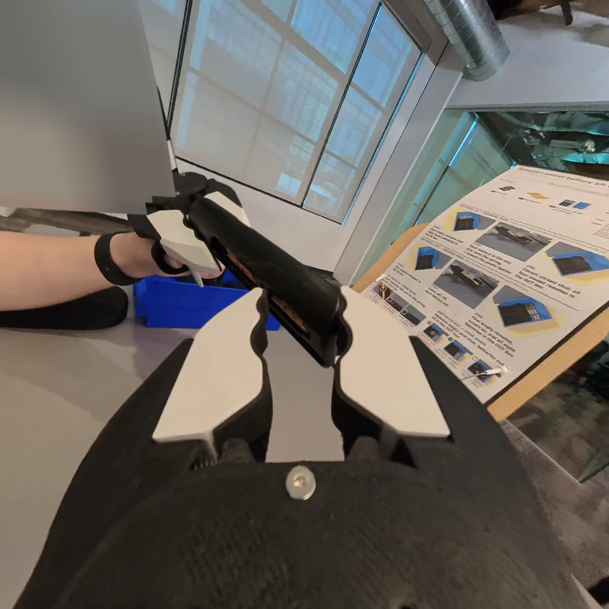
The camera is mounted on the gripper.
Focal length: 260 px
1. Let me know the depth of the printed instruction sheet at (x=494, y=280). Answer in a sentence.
The printed instruction sheet at (x=494, y=280) sits 0.39 m from the camera.
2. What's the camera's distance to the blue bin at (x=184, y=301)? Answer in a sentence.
In this image, the depth of the blue bin at (x=184, y=301) is roughly 0.43 m.
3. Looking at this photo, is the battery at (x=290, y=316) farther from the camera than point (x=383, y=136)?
Nope
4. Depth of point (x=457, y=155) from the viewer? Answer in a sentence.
The camera is separated from point (x=457, y=155) by 3.91 m.
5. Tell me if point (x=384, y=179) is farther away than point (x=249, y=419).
Yep
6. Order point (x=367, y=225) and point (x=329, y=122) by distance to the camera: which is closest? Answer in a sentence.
Comparing point (x=367, y=225) and point (x=329, y=122), the smaller distance from the camera belongs to point (x=329, y=122).
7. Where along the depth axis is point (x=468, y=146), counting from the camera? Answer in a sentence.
The distance between the lens and point (x=468, y=146) is 3.88 m.
